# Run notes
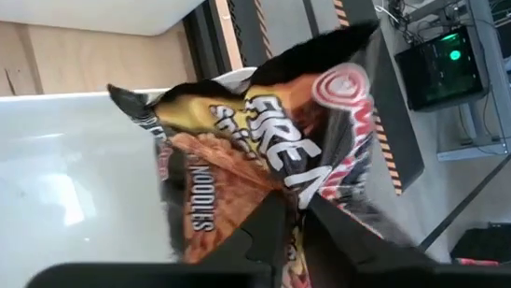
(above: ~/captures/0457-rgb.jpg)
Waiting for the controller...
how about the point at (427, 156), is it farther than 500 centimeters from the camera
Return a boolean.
false

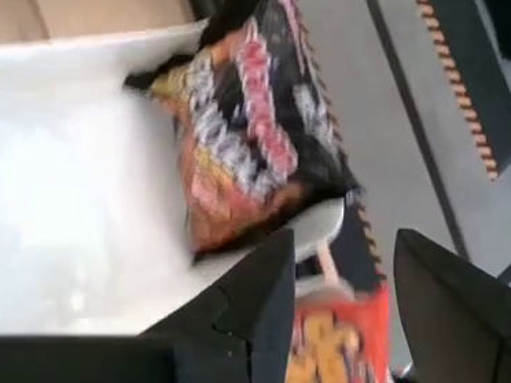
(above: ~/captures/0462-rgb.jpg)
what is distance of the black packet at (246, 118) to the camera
22 centimeters

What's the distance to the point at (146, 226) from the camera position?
27 centimeters

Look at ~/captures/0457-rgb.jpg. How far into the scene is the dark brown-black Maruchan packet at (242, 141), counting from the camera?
10 centimeters

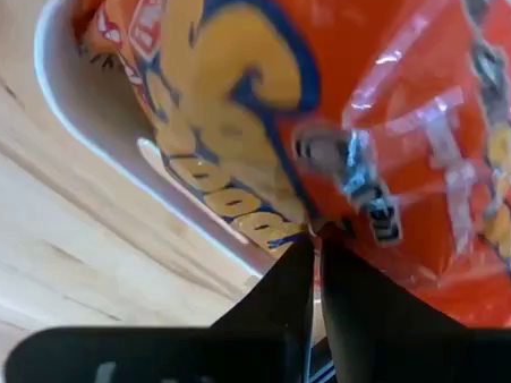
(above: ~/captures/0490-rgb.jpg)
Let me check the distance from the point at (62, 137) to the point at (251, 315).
14 centimeters

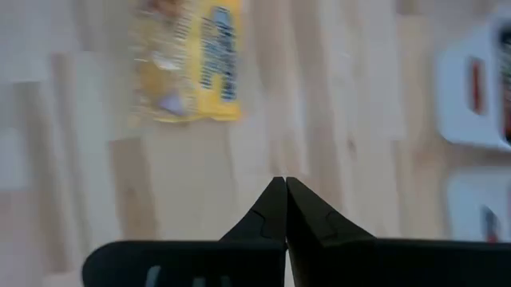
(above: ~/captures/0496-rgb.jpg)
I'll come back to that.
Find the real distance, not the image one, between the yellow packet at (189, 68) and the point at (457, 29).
33 centimeters

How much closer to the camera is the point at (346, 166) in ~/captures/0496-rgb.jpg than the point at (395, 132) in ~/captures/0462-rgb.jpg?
131 centimeters

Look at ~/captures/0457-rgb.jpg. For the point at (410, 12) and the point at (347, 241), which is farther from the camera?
the point at (410, 12)

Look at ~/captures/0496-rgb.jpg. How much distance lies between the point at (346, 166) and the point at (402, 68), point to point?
14 centimeters

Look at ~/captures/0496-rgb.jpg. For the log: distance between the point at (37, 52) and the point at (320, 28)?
31 centimeters

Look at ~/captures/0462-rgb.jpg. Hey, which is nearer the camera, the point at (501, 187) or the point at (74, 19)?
the point at (74, 19)

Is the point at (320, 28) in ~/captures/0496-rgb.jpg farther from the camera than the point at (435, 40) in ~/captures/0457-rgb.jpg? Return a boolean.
false

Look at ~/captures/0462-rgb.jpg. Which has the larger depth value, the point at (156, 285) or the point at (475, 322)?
the point at (156, 285)

